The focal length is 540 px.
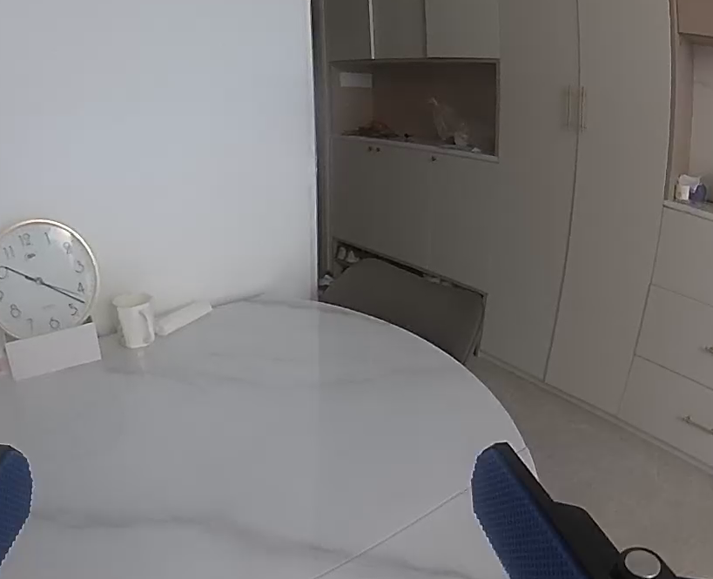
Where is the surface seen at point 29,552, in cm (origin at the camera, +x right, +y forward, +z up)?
(-39.4, 52.0, -33.4)

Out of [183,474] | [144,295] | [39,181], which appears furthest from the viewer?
[144,295]

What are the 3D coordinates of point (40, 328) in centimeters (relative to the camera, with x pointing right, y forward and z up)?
(-63.1, 94.6, -7.8)

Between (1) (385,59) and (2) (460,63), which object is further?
(1) (385,59)

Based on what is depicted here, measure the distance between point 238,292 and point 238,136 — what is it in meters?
0.386

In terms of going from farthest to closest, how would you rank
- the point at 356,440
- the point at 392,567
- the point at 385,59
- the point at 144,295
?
the point at 385,59 → the point at 144,295 → the point at 356,440 → the point at 392,567

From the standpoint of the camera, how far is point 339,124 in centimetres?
299.1

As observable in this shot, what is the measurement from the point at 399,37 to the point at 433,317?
1.843 metres

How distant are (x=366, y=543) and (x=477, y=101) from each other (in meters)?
2.250

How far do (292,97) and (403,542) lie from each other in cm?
102.9

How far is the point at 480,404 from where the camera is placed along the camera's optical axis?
0.914 metres

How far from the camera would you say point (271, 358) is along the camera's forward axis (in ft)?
3.417

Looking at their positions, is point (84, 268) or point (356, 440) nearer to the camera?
point (356, 440)

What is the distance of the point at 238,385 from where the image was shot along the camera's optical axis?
94.2cm

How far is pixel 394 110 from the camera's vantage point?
287.0 cm

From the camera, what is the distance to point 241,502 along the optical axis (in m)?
0.666

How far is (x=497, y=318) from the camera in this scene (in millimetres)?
2457

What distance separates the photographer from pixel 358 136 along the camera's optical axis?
2.935 meters

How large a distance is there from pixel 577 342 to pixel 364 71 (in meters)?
1.880

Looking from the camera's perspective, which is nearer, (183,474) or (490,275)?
(183,474)

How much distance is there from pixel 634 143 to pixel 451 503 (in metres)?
1.626

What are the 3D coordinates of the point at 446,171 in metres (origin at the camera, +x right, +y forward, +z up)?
(0.435, 2.487, 0.550)

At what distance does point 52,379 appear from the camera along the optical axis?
907 millimetres
